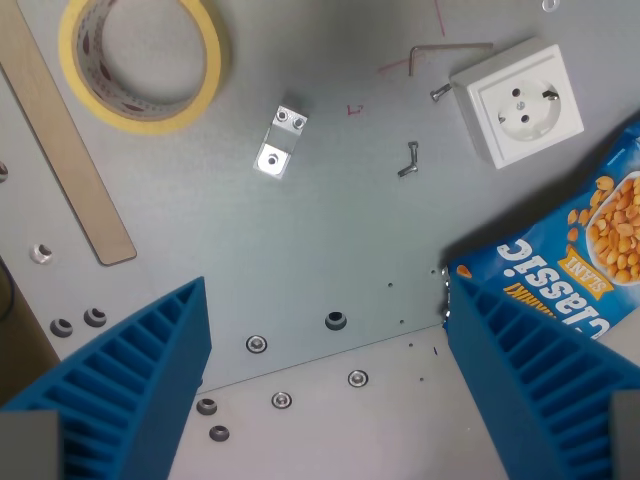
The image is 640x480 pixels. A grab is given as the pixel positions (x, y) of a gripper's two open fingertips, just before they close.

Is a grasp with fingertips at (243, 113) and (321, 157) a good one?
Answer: Yes

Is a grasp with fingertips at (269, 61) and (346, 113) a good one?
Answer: No

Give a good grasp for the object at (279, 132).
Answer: [[253, 124], [308, 150]]

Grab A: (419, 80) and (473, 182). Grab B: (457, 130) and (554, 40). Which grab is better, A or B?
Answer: B

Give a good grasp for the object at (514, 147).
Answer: [[455, 128], [571, 74]]

